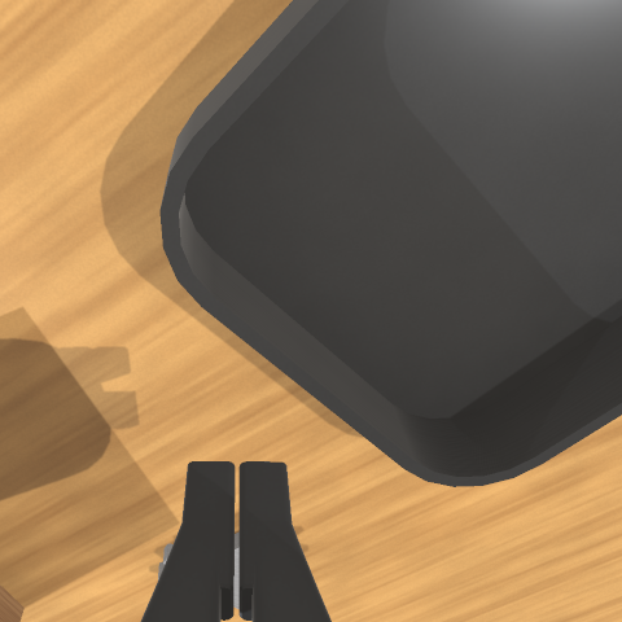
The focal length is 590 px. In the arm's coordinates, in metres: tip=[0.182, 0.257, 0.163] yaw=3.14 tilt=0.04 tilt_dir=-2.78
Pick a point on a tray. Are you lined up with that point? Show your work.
Tray: at (432, 220)
Where the gripper would land: (229, 316)
Error right in the picture ≈ 0.058 m
Error up in the picture ≈ 0.033 m
Picture right, in the arm's axes = (cos(yaw), sin(yaw)) = (cos(3.14), sin(3.14)) = (-1.000, 0.002)
Picture up, in the arm's axes = (-sin(yaw), cos(yaw)) = (-0.002, -1.000)
Move = error right * picture right + error up * picture up = 0.058 * (-1.000, 0.002) + 0.033 * (-0.002, -1.000) = (-0.058, -0.033) m
New position = tip + move = (0.182, 0.257) + (-0.058, -0.033) = (0.124, 0.224) m
Length of the move = sqrt((-0.058)^2 + (-0.033)^2) = 0.067 m
Lined up (within 0.02 m)? 0.067 >= 0.02, so no
